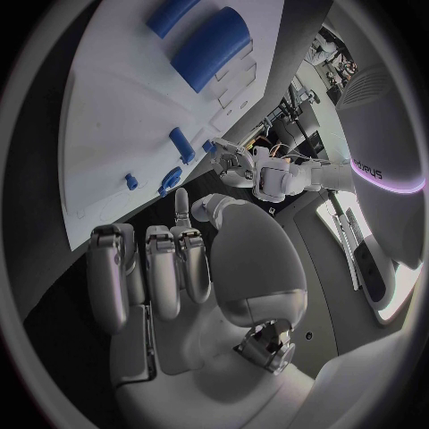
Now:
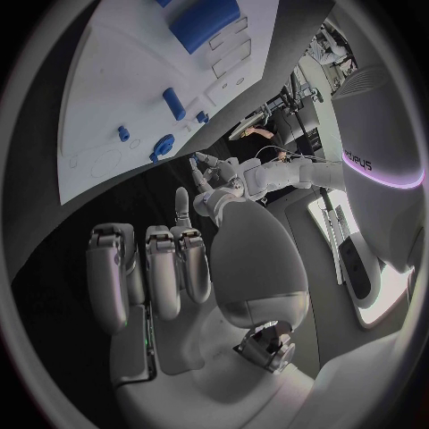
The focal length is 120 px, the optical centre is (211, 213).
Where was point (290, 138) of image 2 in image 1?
[292, 145]
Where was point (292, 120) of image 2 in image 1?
[293, 128]
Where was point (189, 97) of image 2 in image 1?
[195, 130]
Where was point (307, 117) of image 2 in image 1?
[306, 122]
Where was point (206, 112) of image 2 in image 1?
[211, 140]
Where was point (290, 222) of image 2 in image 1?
[300, 230]
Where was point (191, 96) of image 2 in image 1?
[197, 128]
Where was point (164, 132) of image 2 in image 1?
[172, 167]
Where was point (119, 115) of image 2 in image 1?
[124, 164]
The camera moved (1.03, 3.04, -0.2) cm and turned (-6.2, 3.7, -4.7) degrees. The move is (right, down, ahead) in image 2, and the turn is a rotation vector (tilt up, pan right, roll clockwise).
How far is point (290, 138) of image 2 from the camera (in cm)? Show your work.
Match in image 1: (292, 145)
Lens distortion: too large to triangulate
Depth by eye ≈ 133.8 cm
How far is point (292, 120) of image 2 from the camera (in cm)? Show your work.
Match in image 1: (293, 128)
Lens distortion: too large to triangulate
Depth by eye ≈ 118.1 cm
